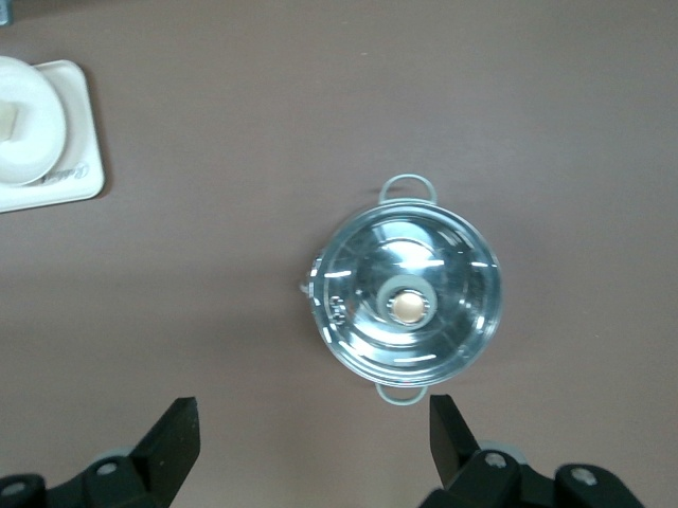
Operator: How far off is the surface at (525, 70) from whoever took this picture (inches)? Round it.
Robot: 24 in
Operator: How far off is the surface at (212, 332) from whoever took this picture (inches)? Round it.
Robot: 27 in
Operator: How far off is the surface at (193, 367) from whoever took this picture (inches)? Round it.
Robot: 28 in
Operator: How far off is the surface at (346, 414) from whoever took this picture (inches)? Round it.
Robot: 27 in
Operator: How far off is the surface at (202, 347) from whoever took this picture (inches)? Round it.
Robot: 27 in
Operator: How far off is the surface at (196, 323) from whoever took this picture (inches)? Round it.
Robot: 27 in
